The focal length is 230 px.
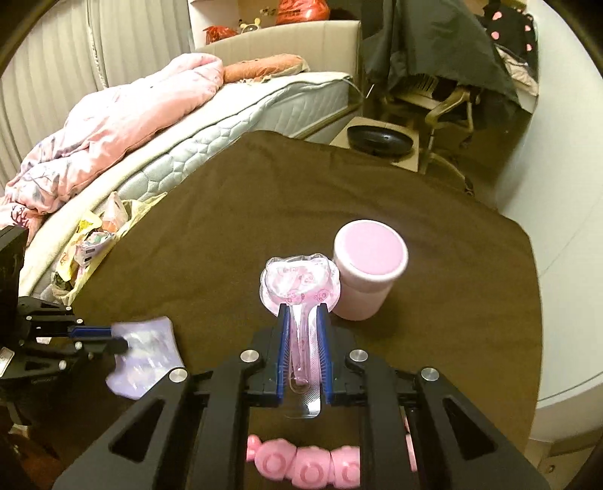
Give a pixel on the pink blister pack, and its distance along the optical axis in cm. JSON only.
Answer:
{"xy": [300, 287], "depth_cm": 13.2}

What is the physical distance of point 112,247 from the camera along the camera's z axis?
22.9 centimetres

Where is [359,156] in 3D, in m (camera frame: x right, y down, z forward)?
(0.089, -0.149, 0.333)

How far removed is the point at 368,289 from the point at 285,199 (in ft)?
0.54

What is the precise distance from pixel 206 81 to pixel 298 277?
3.269 feet

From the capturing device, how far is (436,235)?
24.0 cm

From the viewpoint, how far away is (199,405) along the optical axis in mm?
62

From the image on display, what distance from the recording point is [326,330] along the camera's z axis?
0.10 metres

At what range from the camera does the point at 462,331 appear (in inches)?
6.75

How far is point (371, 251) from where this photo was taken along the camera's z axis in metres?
0.14

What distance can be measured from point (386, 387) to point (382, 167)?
1.046 feet

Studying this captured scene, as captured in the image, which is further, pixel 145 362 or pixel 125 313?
pixel 125 313

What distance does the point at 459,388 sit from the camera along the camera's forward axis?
0.14m

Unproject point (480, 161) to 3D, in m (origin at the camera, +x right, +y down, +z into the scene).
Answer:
(1.217, -0.626, 1.147)

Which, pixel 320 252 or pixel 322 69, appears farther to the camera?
pixel 322 69

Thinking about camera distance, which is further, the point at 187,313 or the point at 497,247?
the point at 497,247

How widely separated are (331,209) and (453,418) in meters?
0.24

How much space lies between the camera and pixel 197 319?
18.1cm
